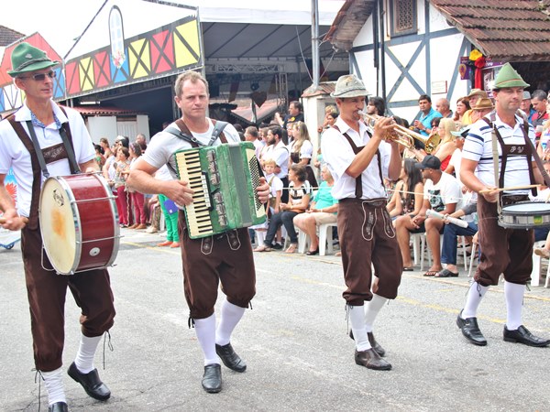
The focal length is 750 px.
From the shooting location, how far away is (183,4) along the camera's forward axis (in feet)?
59.5

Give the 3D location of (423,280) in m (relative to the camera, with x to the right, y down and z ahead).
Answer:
(1.77, 0.90, 8.99)

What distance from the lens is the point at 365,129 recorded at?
5543mm

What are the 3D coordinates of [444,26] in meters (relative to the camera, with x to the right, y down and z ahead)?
(3.29, -3.50, 14.59)

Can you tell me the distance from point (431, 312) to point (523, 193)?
6.10 feet

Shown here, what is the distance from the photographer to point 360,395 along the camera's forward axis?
4801 millimetres

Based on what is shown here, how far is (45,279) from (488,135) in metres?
3.35

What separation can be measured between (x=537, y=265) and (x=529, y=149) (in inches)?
120

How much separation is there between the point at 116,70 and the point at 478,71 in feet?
42.7

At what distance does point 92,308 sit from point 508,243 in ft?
10.6

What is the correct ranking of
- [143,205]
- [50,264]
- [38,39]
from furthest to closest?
1. [38,39]
2. [143,205]
3. [50,264]

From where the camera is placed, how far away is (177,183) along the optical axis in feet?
15.9

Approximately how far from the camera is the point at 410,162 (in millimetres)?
9945

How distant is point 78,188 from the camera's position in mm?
4430

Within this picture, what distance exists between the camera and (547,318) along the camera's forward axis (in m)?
6.80

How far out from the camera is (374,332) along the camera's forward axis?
6.43m

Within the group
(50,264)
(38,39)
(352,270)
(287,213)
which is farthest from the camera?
(38,39)

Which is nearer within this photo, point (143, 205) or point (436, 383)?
point (436, 383)

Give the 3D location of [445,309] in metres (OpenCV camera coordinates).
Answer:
(1.65, 1.01, 7.29)

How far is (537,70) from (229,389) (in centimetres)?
1133

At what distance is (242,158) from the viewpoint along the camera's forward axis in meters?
5.04

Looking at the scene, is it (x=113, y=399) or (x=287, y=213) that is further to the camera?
(x=287, y=213)

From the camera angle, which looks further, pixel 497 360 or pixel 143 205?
pixel 143 205
